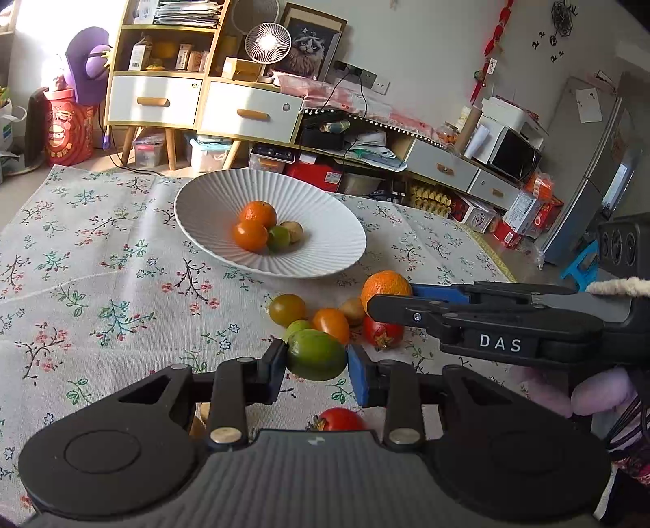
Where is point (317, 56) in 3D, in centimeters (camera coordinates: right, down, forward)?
(0.7, -98.8, 108.9)

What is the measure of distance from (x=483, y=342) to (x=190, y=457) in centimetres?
12.4

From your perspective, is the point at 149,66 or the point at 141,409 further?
the point at 149,66

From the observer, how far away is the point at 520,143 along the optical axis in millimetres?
1281

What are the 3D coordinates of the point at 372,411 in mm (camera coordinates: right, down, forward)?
(44, 104, 217)

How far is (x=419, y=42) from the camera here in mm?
1114

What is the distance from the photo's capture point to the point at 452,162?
1335 mm

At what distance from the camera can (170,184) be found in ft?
1.197

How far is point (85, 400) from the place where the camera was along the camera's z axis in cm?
14.7

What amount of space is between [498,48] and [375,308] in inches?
77.33

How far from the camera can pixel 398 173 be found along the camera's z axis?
4.316 feet

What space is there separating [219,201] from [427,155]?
1.249m

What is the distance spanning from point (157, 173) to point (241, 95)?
17.65 inches

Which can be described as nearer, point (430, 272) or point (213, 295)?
point (213, 295)

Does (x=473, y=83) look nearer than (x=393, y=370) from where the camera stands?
No

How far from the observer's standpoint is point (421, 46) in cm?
113.1

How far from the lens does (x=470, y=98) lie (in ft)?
4.461
